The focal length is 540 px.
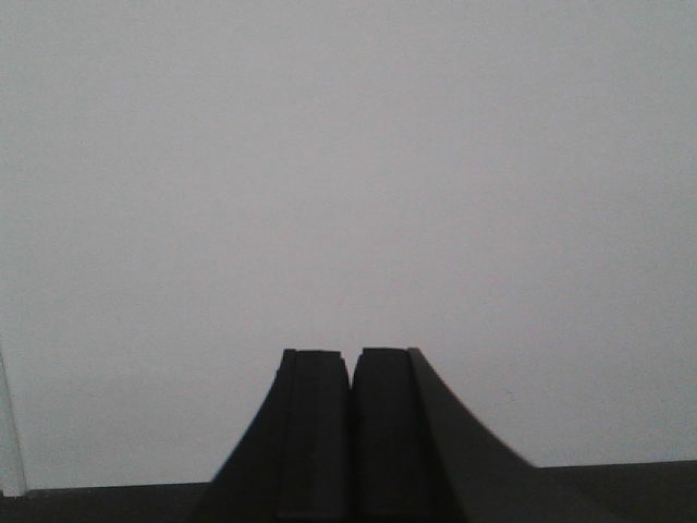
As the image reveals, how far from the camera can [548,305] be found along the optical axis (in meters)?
0.70

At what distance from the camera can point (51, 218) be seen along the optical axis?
26.88 inches

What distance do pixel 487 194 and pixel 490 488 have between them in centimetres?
63.4

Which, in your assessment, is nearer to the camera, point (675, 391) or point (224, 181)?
point (224, 181)

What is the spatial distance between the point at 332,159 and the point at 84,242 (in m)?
0.33

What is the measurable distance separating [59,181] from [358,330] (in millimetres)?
421

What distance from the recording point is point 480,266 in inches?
27.33

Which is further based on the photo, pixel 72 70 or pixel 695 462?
pixel 695 462

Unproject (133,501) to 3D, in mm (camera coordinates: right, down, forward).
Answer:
(-280, 337, 706)

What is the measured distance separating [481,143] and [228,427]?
0.51 metres

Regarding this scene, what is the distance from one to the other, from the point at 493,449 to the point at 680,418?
812 millimetres

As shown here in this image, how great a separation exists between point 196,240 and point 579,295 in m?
0.50

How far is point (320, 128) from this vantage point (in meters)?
0.66

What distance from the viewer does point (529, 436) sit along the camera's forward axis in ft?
2.44

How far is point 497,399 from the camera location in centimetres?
73.2

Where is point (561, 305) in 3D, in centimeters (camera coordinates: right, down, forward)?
(27.6, 8.2, 70.4)

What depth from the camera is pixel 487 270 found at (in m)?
0.69

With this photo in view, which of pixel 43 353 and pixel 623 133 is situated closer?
pixel 623 133

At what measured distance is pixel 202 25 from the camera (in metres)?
0.64

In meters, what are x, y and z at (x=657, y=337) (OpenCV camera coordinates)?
(0.403, 0.124, 0.712)

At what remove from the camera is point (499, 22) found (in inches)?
25.26
